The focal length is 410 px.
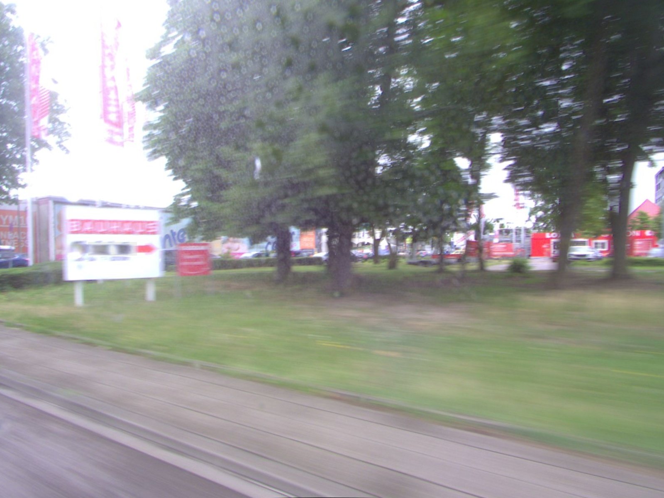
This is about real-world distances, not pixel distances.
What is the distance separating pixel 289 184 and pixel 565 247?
9166 mm

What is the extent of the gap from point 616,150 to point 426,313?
12.0 meters

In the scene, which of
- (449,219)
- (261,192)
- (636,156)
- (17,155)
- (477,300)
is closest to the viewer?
(261,192)

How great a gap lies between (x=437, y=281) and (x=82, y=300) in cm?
1474

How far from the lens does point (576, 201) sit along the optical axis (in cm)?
1288

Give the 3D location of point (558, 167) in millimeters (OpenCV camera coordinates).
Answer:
(6517, -2243, 11931)

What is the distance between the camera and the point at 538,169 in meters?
13.8

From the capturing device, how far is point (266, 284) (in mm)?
16665

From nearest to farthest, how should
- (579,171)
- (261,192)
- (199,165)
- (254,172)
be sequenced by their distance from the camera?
(261,192), (254,172), (579,171), (199,165)

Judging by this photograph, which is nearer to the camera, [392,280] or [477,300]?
[477,300]

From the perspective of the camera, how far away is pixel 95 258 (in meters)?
11.5

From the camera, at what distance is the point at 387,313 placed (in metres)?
9.43

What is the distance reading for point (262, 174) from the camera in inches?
415

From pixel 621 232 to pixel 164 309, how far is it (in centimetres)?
1649

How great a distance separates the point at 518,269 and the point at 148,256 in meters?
19.6

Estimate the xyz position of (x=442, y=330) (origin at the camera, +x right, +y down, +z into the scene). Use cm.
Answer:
(197, 140, 733)

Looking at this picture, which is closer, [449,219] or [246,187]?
[246,187]

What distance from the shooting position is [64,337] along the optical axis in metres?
6.93

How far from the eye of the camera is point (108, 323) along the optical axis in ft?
25.4

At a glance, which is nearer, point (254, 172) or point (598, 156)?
point (254, 172)

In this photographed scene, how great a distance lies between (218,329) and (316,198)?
3.33 m

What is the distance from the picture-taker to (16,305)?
10.5 metres

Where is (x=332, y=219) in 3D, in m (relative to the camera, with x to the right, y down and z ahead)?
(0.00, -0.73, 10.44)
